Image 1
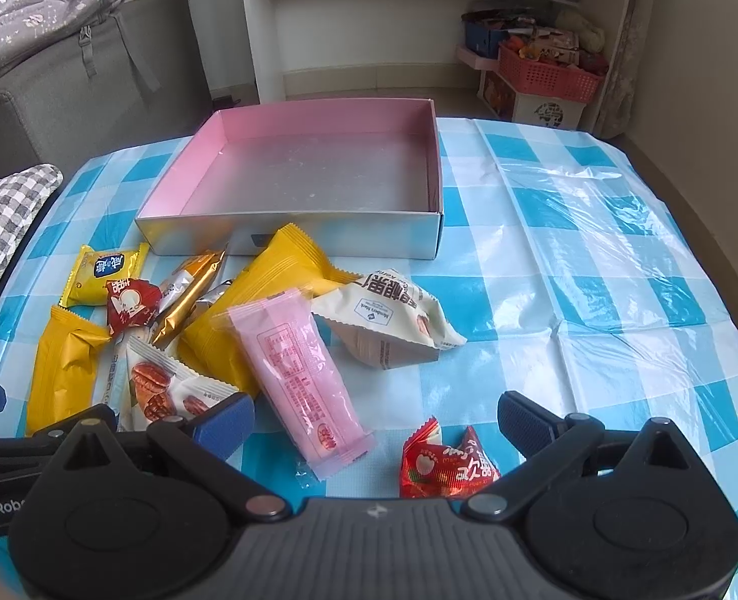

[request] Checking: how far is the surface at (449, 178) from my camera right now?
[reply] Roughly 0.350 m from the viewpoint.
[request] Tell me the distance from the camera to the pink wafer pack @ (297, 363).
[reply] 0.179 m from the camera.
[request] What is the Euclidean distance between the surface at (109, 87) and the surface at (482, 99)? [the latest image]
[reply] Roughly 1.161 m in a straight line.
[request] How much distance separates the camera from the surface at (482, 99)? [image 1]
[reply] The surface at (482, 99) sits about 1.169 m away.
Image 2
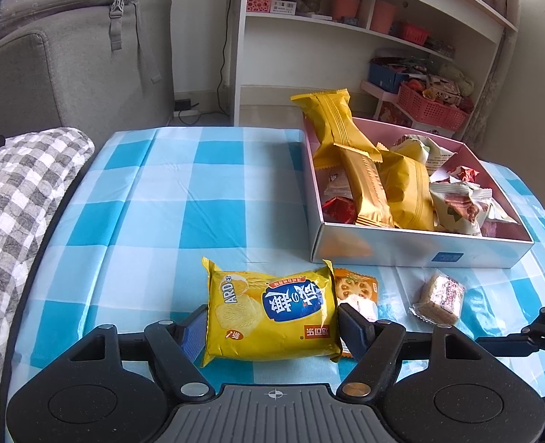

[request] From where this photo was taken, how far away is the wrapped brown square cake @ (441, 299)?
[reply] That's 0.180 m.
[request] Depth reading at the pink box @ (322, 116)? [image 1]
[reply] 0.385 m from the camera.
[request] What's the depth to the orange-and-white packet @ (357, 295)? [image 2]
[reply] It's 0.188 m away.
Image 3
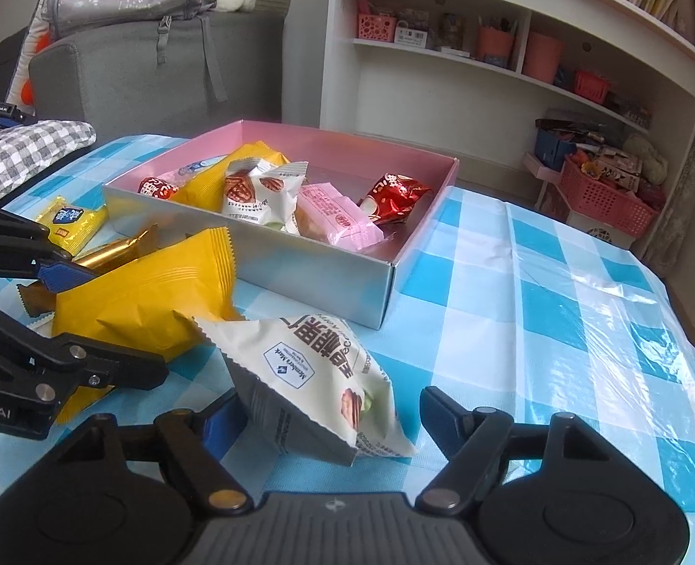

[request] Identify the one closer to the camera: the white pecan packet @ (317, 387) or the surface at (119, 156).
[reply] The white pecan packet @ (317, 387), it seems.
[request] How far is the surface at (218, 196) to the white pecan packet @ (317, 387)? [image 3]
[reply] 0.182 m or so.
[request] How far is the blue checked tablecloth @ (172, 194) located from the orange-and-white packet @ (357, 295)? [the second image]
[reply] That's roughly 0.190 m.
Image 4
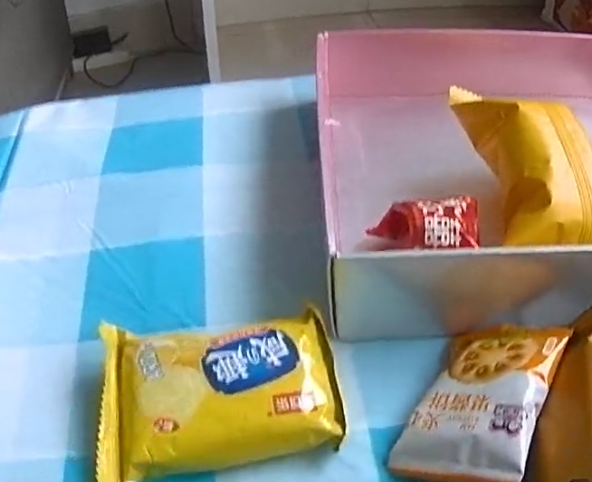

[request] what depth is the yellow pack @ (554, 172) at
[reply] I'd estimate 0.268 m.
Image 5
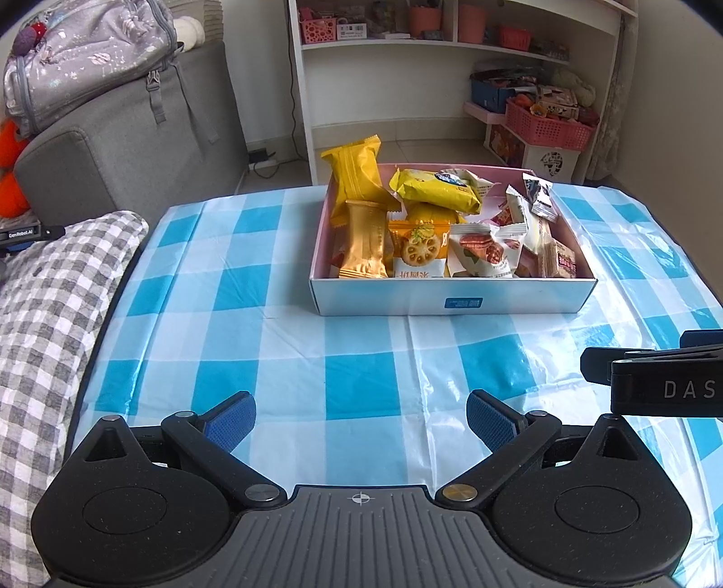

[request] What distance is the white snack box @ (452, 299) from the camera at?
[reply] Maybe 0.271 m.
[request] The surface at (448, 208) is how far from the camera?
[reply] Approximately 0.301 m.
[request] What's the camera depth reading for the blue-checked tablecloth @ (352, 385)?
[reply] I'd say 0.256 m.
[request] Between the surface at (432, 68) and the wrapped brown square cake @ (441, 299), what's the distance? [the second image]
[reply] Roughly 1.244 m in a straight line.
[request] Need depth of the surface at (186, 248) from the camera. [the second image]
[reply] 0.214 m from the camera.
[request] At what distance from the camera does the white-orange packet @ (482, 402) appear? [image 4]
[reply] Close to 0.216 m.
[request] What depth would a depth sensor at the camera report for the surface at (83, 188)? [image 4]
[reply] About 0.347 m from the camera.
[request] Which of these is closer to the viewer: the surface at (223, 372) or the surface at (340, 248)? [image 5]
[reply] The surface at (223, 372) is closer.
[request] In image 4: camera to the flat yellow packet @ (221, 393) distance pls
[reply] It's 0.222 m away.
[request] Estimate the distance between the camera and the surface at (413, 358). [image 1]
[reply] About 0.191 m.
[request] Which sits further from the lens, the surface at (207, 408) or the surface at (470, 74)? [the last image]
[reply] I think the surface at (470, 74).
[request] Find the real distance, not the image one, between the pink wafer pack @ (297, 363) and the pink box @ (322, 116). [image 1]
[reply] They're about 0.315 m apart.
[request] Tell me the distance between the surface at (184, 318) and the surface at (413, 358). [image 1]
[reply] Close to 0.151 m.
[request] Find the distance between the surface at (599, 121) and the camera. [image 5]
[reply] About 0.788 m.
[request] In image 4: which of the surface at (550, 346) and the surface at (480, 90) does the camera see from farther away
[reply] The surface at (480, 90) is further away.
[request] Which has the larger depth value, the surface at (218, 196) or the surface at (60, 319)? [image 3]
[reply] That's the surface at (218, 196).
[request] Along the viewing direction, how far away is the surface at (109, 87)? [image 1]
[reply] 0.513 m.
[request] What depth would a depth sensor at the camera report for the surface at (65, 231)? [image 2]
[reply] It's about 0.207 m away.
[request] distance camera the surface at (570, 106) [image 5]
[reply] 0.758 m, roughly.
